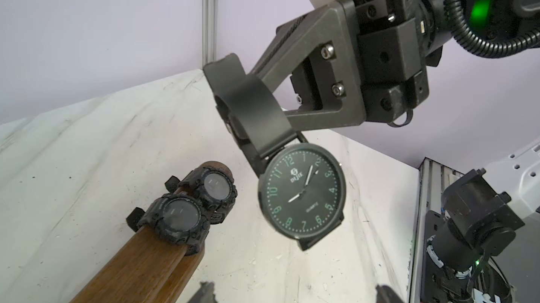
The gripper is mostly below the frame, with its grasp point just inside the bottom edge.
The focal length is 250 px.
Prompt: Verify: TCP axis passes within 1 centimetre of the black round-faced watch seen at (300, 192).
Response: No.

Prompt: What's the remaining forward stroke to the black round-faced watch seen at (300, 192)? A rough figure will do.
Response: 3 centimetres.

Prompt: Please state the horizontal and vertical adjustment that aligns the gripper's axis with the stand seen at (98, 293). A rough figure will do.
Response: 16 centimetres to the left, 10 centimetres down.

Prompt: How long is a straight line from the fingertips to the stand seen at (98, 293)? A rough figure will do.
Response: 20 centimetres.

